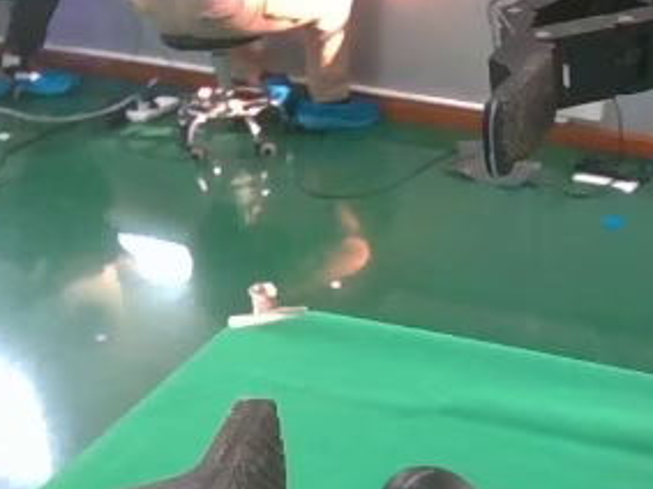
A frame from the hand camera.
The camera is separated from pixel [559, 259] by 261.0 cm.
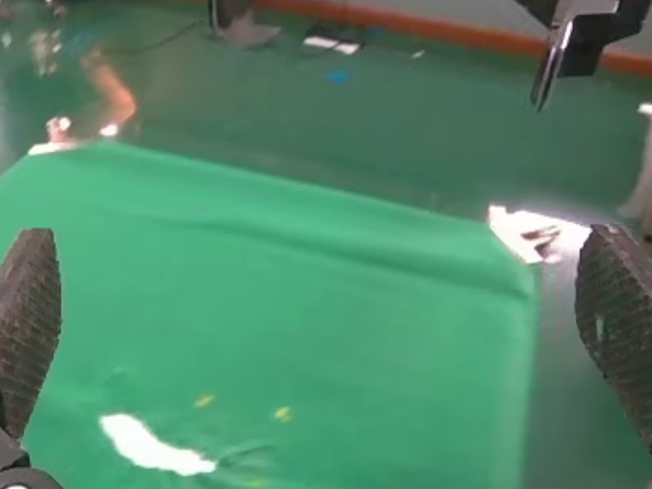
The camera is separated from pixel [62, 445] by 60.2 cm.
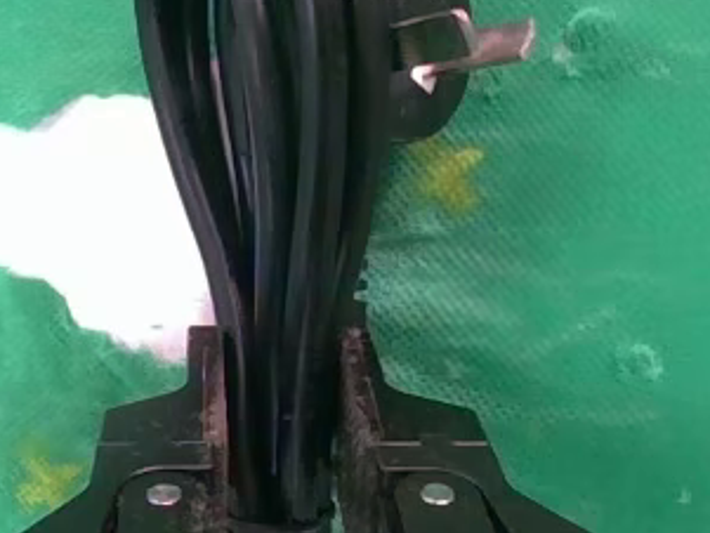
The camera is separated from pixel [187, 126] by 15.2 cm.
